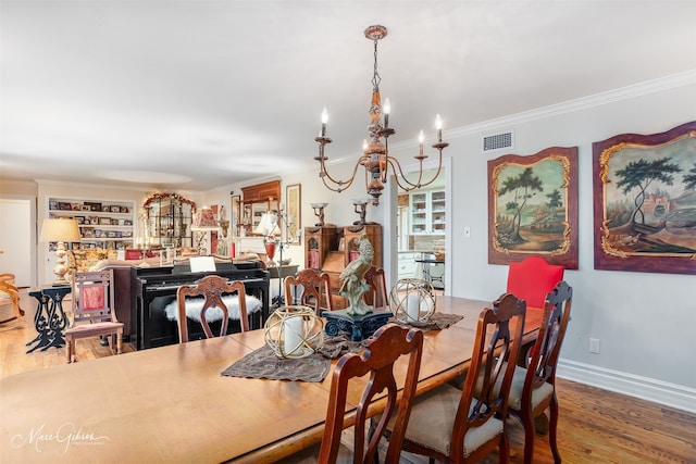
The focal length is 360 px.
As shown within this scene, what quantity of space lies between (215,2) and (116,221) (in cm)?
855

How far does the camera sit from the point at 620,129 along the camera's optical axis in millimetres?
2967

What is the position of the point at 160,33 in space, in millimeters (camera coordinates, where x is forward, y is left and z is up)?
(2070, 1065, 1130)

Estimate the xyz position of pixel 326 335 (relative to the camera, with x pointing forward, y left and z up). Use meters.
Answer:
(1.80, 0.10, -0.51)

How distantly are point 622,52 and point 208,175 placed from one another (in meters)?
6.30

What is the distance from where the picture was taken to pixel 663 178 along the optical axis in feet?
9.00

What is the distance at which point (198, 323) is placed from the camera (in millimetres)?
3936

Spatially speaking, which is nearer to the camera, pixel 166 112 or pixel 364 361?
pixel 364 361

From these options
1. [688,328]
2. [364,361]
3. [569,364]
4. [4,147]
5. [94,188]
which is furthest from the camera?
[94,188]

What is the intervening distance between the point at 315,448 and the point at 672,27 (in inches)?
112

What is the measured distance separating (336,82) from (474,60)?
98 cm

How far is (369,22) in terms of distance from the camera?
1.95 m

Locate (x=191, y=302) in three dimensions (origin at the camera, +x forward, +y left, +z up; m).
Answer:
(3.74, 1.60, -0.73)

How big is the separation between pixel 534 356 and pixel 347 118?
2.74m

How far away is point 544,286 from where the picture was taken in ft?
9.00

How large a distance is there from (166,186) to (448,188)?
7.18m

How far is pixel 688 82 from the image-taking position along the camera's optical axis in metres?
2.66

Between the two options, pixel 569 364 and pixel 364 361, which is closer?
pixel 364 361

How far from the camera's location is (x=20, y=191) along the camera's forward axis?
300 inches

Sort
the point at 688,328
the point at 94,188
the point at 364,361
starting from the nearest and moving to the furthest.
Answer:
the point at 364,361 < the point at 688,328 < the point at 94,188

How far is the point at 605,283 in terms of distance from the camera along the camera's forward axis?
304 cm

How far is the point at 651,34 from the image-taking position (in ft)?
6.97

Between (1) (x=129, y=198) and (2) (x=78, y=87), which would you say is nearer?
(2) (x=78, y=87)
